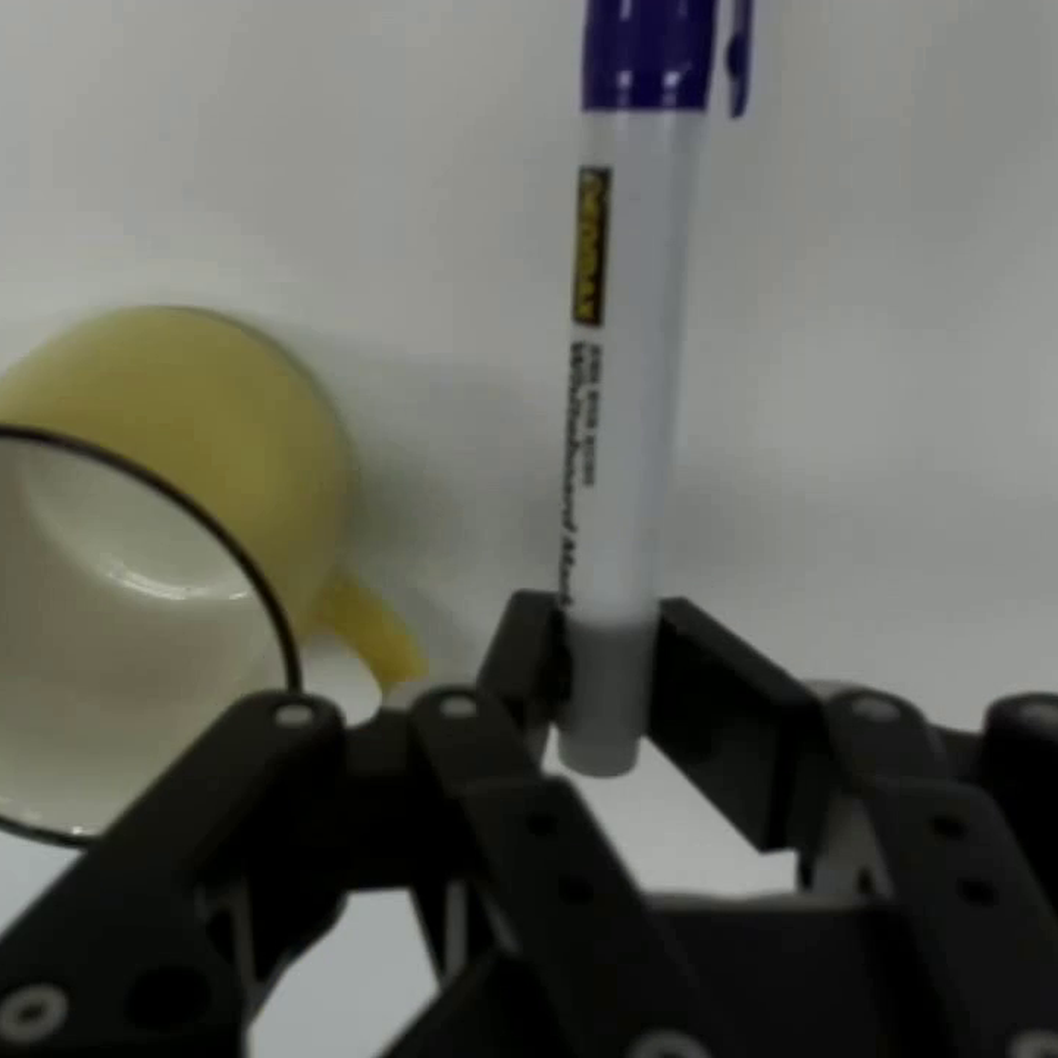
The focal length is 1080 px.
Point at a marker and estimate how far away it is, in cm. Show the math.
Pixel: (634, 368)
Edge pixels: (568, 379), (675, 389)
Apparent span = sqrt((675 - 568)^2 + (389 - 379)^2) = 107 px
True span: about 1.4 cm
Depth = focal length * true span / apparent span = 1080 * 1.4 / 107 = 14.1 cm
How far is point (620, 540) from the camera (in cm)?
15.0
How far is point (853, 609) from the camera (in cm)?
27.5
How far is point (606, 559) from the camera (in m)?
0.152
